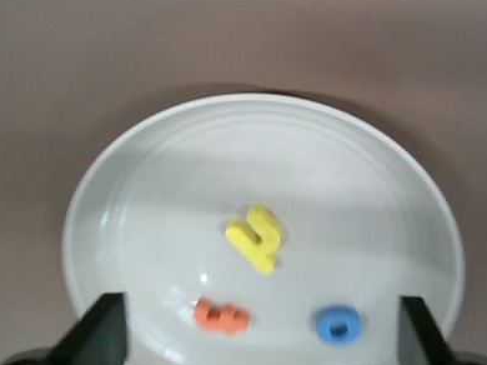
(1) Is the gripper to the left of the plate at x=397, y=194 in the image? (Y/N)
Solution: Y.
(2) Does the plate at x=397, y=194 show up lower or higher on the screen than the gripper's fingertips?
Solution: Higher.
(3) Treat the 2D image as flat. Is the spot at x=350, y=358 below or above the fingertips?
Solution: Below.
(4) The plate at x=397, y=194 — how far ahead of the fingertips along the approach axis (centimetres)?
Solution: Approximately 7.5cm.
